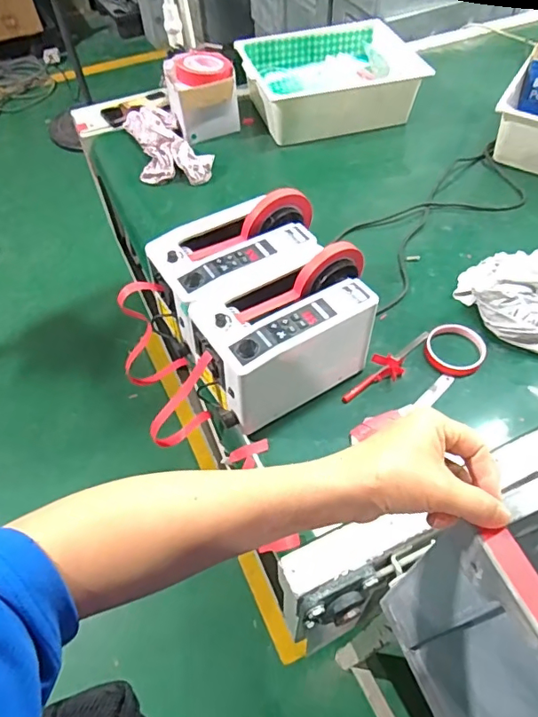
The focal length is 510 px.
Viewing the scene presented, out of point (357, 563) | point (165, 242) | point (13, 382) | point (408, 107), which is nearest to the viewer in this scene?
point (357, 563)

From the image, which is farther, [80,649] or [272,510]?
[80,649]

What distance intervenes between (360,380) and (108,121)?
894mm

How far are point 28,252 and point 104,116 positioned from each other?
1.087 m

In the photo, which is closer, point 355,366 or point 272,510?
point 272,510

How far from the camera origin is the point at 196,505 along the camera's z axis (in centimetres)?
28.6

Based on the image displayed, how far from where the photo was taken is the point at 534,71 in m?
1.036

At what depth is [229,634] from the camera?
1215 millimetres

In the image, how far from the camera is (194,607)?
1.252 metres

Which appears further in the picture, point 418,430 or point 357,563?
point 357,563

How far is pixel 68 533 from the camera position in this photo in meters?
0.281

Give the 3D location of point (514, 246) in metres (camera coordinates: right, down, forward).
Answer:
(0.425, -0.195, 0.879)

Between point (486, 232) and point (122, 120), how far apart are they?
826 mm

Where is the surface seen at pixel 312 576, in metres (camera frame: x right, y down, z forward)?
(0.049, 0.245, 0.571)

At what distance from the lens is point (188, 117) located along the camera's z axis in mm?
1079

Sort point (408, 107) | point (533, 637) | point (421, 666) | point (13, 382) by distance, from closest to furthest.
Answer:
point (533, 637)
point (421, 666)
point (408, 107)
point (13, 382)

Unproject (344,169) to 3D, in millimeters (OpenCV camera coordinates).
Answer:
(158, -392, 1053)

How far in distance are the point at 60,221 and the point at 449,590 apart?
87.87 inches

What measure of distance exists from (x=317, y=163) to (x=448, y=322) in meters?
0.485

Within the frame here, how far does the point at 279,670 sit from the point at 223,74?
4.311 feet

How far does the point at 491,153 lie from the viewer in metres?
1.052

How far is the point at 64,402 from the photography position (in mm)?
1633

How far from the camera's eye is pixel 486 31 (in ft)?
4.687
